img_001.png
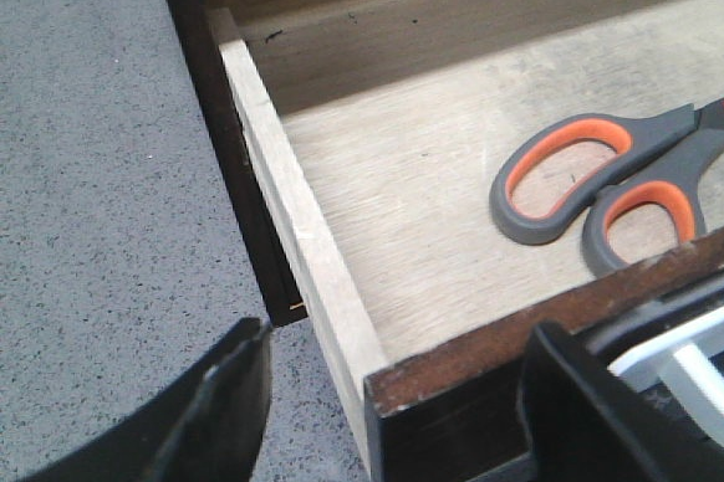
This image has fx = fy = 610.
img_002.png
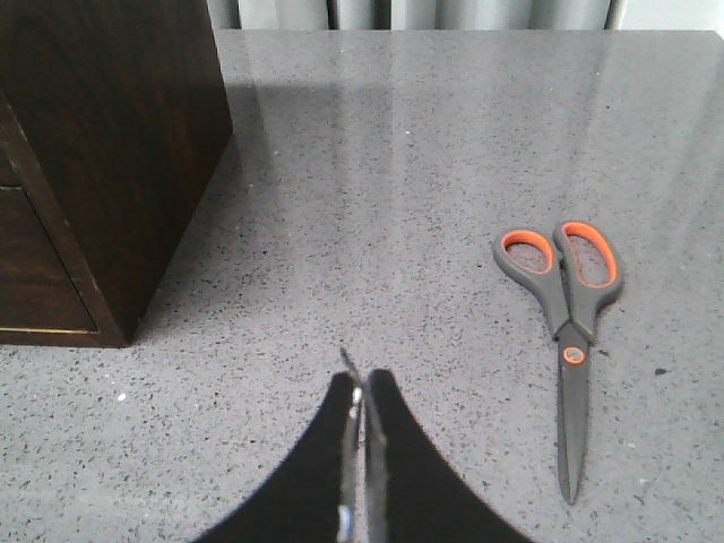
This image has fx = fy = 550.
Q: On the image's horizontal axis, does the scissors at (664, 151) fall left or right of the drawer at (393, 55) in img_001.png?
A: right
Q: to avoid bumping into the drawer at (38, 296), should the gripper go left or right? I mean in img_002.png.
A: right
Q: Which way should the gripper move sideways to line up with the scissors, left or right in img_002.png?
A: right
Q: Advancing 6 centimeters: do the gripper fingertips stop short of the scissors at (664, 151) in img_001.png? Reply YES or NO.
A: YES
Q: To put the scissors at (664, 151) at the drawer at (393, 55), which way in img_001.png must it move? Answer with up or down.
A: up
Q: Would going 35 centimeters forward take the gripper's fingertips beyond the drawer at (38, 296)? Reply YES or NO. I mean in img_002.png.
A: YES
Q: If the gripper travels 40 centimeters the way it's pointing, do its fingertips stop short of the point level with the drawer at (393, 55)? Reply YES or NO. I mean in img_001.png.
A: NO
